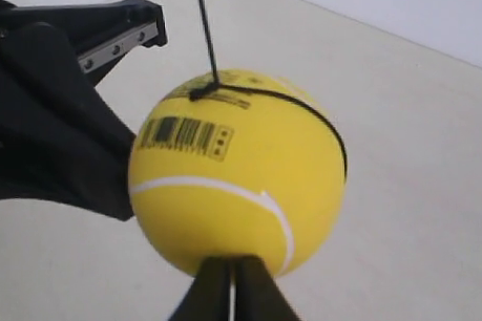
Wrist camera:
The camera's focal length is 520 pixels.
Input: how much do i slide the jaws over and up or down so they're lined up on the ball located at (237, 184)
A. right 0.1 cm; up 2.8 cm B. right 0.1 cm; down 2.8 cm
Output: A
Input: what is distance of the ball located at (237, 184) to the camera
A. 11.1 cm B. 19.7 cm
Output: A
